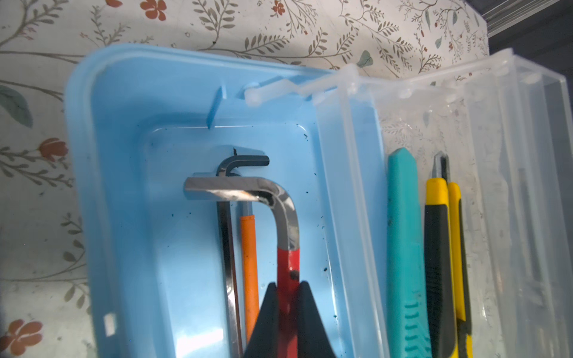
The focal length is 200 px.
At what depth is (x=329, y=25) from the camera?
223 mm

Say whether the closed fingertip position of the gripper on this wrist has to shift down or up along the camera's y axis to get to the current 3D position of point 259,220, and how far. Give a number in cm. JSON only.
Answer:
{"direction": "up", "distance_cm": 1.9}

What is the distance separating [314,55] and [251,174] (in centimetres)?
13.7

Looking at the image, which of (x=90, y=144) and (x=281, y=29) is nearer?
(x=90, y=144)

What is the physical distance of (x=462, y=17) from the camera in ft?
1.26

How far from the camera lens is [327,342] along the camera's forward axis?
6.2 centimetres

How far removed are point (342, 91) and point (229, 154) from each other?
3.83 inches

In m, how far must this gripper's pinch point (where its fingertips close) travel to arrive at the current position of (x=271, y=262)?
0.08

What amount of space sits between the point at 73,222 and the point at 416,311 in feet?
0.67

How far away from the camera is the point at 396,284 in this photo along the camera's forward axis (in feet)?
0.38

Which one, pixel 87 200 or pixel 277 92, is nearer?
pixel 87 200

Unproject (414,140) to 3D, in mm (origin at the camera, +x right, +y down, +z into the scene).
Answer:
(177, -50, 280)

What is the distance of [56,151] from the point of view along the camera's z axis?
11.6cm

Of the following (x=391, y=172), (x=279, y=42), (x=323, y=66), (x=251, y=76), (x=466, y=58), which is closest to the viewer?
(x=251, y=76)

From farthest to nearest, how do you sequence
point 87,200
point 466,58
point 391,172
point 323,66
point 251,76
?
point 466,58 → point 323,66 → point 391,172 → point 251,76 → point 87,200

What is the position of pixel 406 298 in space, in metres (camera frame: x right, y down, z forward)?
(0.067, 0.063, 0.113)

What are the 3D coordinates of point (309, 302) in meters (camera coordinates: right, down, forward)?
(0.009, 0.045, 0.079)

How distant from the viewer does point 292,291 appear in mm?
87

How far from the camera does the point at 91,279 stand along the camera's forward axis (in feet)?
0.22

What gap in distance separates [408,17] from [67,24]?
0.39 metres

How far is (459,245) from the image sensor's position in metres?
0.14

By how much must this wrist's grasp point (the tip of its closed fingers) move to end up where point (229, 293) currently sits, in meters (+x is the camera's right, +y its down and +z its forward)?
(-0.041, 0.027, 0.054)

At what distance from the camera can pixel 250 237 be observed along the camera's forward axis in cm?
15.2

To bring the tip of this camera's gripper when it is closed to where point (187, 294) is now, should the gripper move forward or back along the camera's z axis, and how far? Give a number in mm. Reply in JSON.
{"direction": "forward", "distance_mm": 44}

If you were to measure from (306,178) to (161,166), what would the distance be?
0.385 feet

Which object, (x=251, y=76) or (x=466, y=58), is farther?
(x=466, y=58)
